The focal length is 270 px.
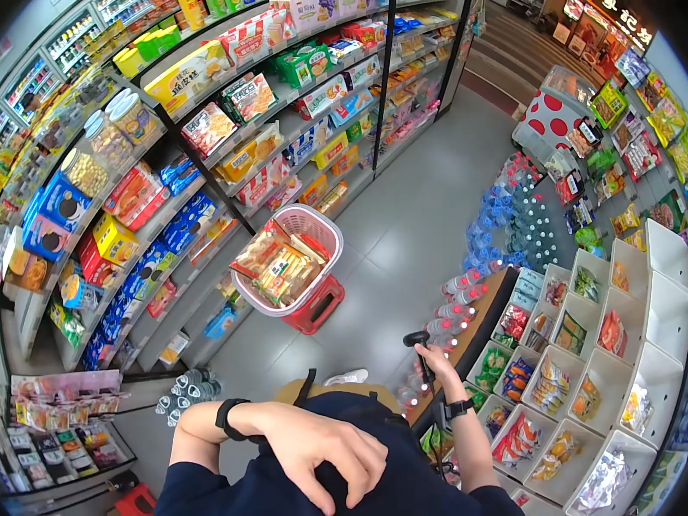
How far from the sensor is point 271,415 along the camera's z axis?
246 millimetres

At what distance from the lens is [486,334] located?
108.1 cm

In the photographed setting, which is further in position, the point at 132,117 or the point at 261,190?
the point at 261,190

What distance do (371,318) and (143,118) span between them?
5.303ft

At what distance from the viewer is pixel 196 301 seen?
1.02 metres

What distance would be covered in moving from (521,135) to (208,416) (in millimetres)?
2703

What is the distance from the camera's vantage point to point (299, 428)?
22.5 centimetres

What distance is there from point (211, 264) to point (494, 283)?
1.44 meters

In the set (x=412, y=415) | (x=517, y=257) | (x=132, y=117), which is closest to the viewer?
(x=132, y=117)

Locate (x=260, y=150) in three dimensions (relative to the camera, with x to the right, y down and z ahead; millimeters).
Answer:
(-274, -359, 798)

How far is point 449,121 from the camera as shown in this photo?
6.703ft

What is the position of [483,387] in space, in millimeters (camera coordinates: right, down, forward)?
(638, 574, 970)

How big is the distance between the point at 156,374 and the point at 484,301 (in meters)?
1.82

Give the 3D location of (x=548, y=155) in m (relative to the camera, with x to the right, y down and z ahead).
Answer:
(1.906, -0.976, 1.773)

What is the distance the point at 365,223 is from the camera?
184.5cm

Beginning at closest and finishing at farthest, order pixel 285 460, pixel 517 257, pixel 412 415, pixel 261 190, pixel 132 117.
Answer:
pixel 285 460, pixel 132 117, pixel 261 190, pixel 412 415, pixel 517 257

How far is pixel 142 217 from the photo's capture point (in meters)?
0.58

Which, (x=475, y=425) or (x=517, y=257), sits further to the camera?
(x=517, y=257)

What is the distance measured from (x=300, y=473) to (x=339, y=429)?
0.07 metres

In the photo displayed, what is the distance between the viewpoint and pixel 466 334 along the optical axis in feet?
4.08

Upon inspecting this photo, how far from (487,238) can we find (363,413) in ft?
4.51

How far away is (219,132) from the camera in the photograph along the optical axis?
629 mm
